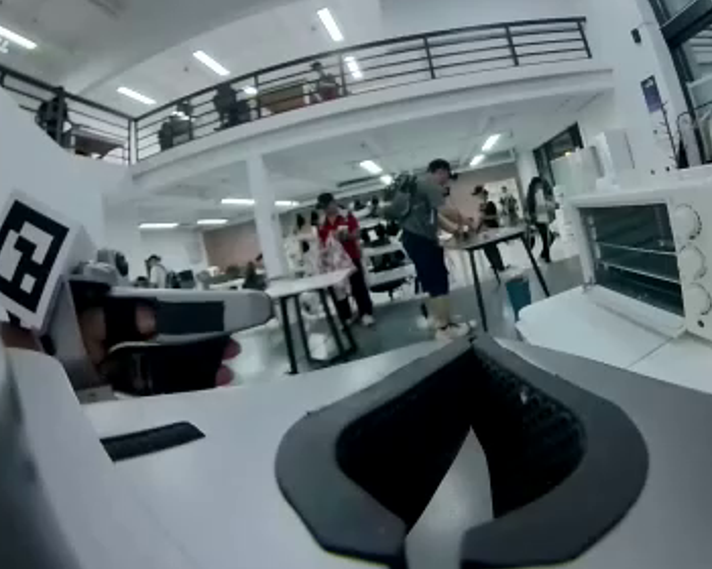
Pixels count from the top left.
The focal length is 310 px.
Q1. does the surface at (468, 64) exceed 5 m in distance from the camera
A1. No.

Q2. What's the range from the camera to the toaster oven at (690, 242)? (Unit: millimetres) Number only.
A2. 253

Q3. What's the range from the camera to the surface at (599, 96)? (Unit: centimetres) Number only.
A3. 297.4

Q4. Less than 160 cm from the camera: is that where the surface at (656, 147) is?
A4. No.

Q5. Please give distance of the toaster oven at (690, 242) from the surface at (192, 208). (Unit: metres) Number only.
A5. 6.345

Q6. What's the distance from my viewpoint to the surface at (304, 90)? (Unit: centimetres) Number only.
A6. 390.8

